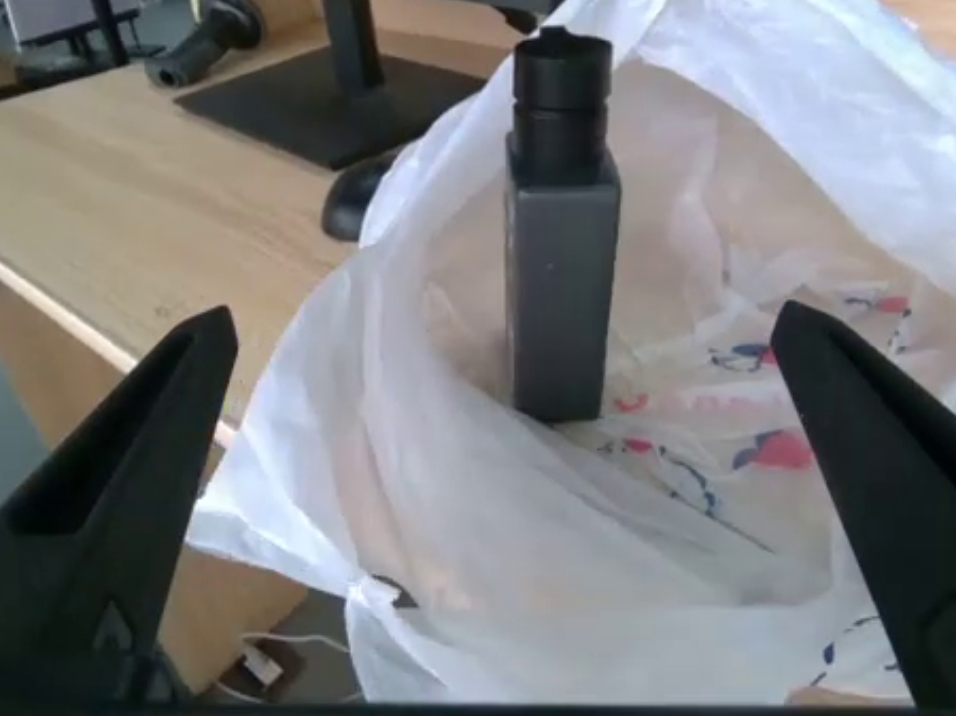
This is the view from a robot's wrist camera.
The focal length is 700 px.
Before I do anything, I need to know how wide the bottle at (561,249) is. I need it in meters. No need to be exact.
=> 0.04
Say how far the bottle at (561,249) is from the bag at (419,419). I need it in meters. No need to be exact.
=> 0.07
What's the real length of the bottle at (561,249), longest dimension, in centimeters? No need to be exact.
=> 14
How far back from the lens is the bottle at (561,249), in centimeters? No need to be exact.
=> 23
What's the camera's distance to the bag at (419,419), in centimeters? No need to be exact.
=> 23
